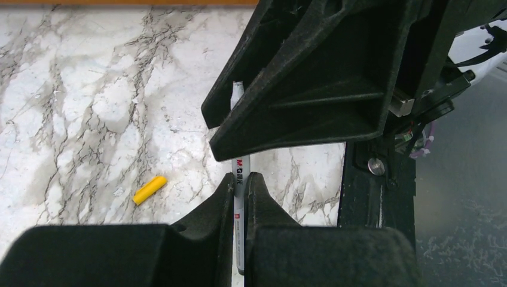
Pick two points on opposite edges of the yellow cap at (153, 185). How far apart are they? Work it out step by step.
Actual size ≈ 4.1 cm
Edge pixels: (134, 201), (164, 177)
Apparent size = √((164 - 134)² + (201 - 177)²) = 38 px
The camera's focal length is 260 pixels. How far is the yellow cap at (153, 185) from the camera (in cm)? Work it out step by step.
Distance = focal length × actual size / apparent size = 260 × 4.1 / 38 = 28.1 cm
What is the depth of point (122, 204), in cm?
28.9
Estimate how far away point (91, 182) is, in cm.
28.9
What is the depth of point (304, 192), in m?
0.357
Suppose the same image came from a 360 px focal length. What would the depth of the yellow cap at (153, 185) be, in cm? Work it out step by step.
Distance = focal length × actual size / apparent size = 360 × 4.1 / 38 = 38.8 cm
